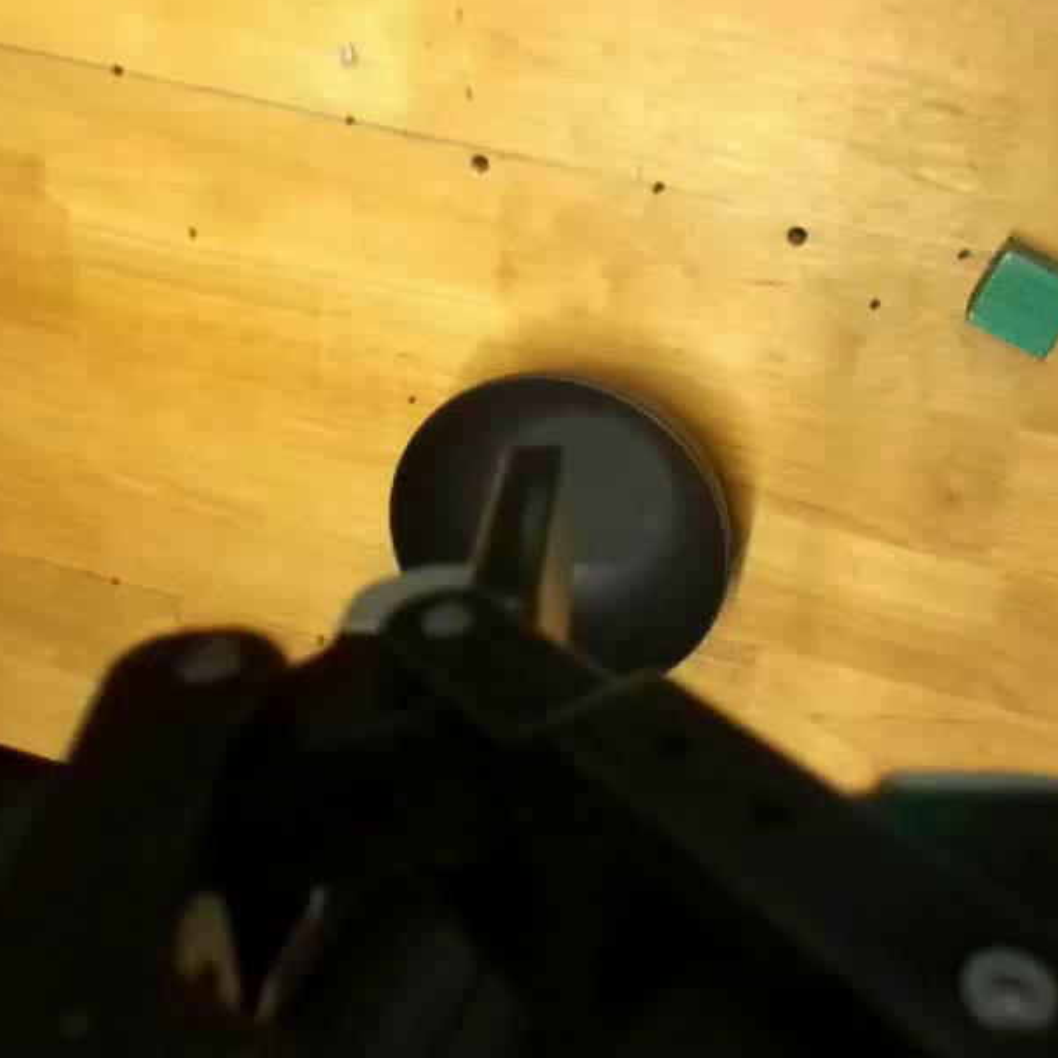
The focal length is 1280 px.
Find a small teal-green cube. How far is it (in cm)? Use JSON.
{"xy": [1029, 294], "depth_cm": 55.7}
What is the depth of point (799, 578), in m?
0.65
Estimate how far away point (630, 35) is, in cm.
58.3
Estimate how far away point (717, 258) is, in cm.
60.6
